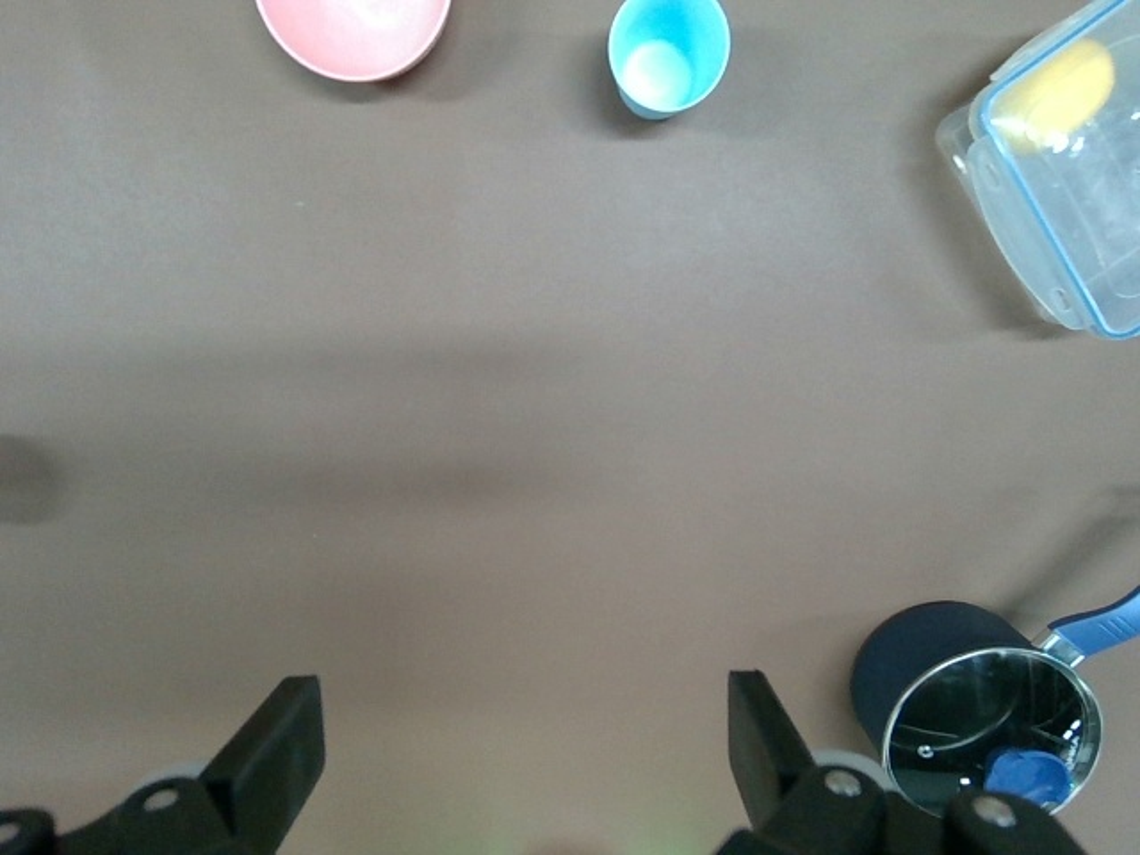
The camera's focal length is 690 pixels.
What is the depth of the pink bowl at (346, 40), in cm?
47.6
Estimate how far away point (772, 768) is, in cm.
11.5
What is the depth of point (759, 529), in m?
0.598
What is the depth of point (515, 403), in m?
0.577
